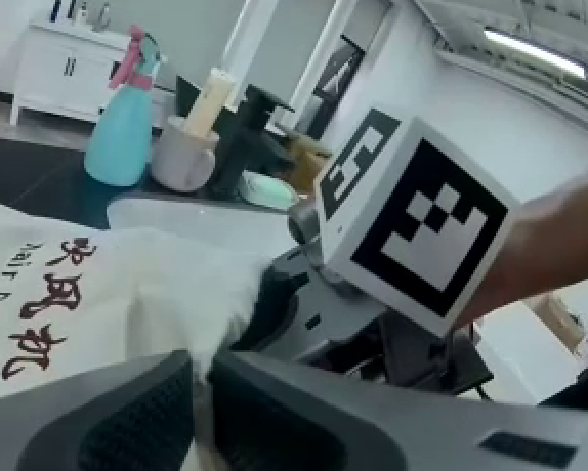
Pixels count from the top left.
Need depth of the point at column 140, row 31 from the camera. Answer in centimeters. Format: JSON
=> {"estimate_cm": 25.0}
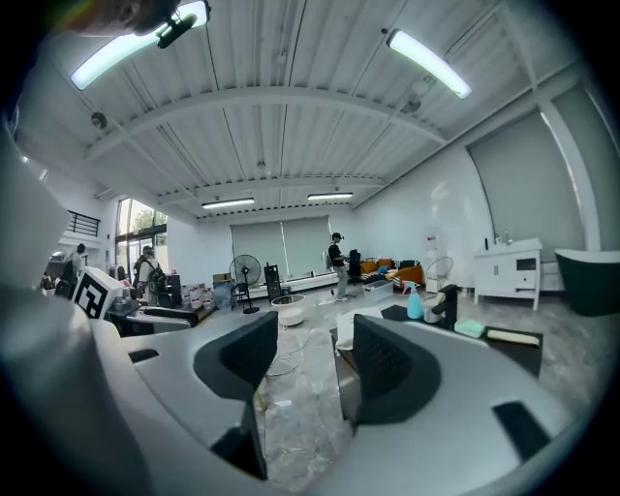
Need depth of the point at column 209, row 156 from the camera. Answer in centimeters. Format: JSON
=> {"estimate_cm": 175.5}
